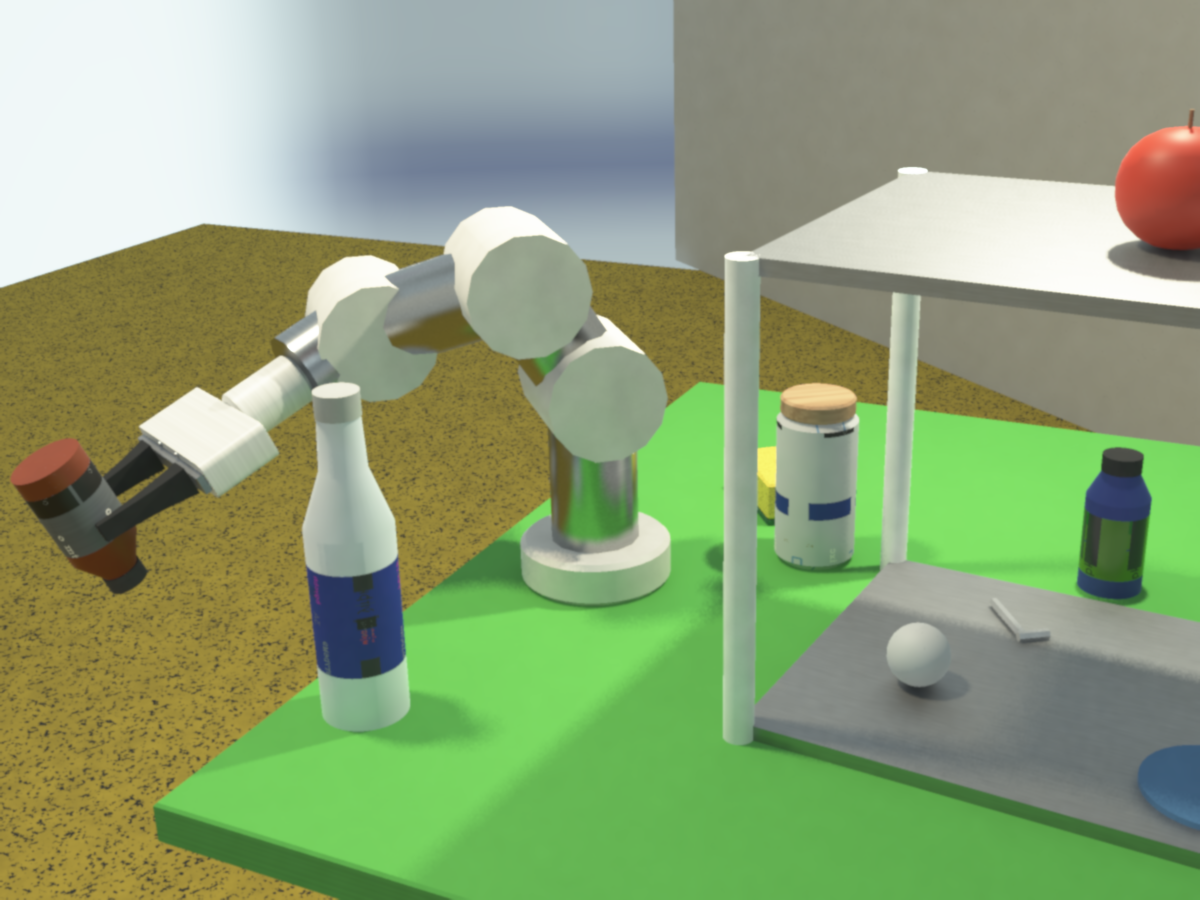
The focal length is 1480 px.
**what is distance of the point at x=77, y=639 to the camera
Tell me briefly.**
309 cm.

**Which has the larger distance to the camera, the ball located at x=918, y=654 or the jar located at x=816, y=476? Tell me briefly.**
The jar, I'd say.

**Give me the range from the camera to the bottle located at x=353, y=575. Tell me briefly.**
Somewhere near 95 cm.

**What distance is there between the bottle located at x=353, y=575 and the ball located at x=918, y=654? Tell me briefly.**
About 37 cm apart.

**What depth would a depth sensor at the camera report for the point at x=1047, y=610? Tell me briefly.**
Estimated at 110 cm.

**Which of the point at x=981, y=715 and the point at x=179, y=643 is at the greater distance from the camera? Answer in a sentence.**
That's the point at x=179, y=643.

